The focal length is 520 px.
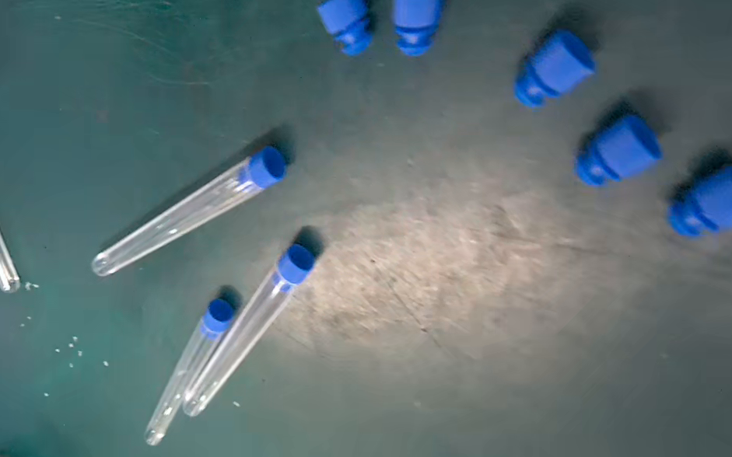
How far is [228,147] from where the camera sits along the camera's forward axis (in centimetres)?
24.6

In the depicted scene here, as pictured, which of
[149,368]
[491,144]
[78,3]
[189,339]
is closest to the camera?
[491,144]

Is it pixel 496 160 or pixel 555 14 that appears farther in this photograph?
pixel 496 160

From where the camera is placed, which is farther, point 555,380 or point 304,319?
point 304,319

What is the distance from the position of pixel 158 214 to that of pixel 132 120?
0.050 metres

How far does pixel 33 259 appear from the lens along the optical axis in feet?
1.105

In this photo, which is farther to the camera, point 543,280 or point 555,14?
point 543,280

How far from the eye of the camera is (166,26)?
0.229 metres

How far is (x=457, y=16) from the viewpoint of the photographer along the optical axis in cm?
19.5

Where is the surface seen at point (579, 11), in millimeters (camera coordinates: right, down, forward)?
(62, -62, 186)

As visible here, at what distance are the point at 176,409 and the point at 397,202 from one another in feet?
0.737

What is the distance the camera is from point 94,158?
0.276 metres

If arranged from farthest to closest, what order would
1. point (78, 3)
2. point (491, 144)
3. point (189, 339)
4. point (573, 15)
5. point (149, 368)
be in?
point (149, 368) > point (189, 339) > point (78, 3) > point (491, 144) > point (573, 15)

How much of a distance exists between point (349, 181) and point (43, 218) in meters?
0.223

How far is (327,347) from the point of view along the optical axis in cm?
27.6

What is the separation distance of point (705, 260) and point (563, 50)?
84 mm

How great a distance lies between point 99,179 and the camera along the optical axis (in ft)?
0.923

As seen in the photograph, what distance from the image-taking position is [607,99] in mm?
194

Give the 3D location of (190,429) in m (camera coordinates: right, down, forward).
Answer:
(-0.124, 0.133, 0.350)

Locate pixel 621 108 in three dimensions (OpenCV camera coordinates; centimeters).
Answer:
(7.7, -3.5, 19.4)

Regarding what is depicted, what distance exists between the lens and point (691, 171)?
0.196 m

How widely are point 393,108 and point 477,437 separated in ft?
0.500

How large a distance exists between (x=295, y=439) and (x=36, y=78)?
252 mm
